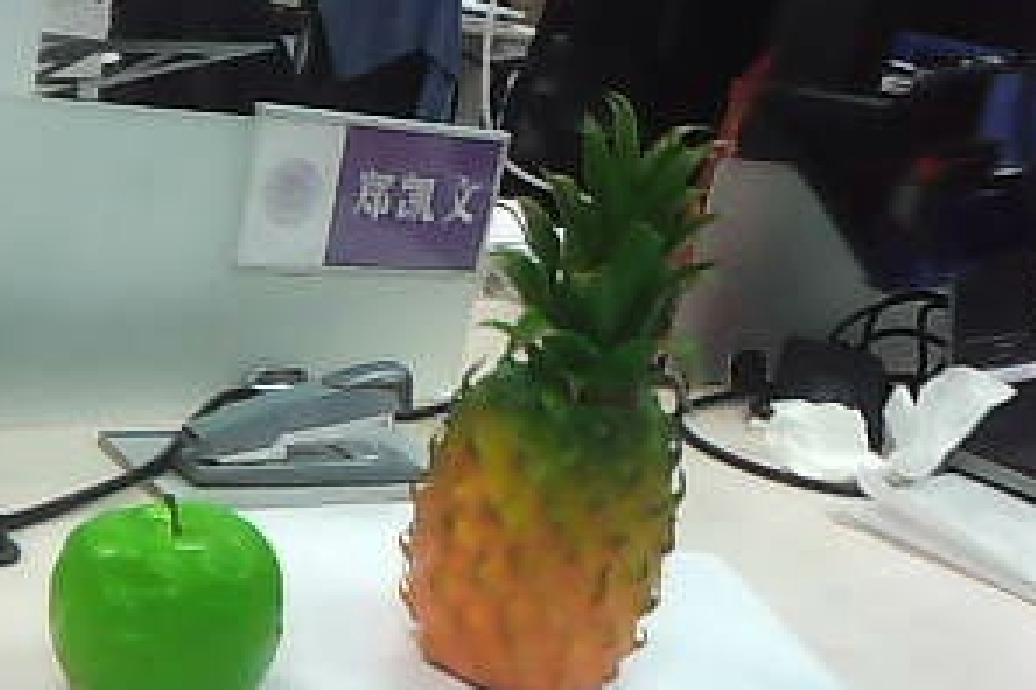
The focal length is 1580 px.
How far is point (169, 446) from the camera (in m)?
0.766
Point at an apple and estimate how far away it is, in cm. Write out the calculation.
Position in the image: (166, 593)
Endpoints: (50, 616), (281, 616)
Apparent size = 281 - 50 = 231 px
Actual size ≈ 7.5 cm
Distance from the camera = focal length * actual size / apparent size = 1580 * 7.5 / 231 = 51.3 cm
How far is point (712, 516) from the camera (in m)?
0.857
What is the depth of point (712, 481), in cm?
92.1
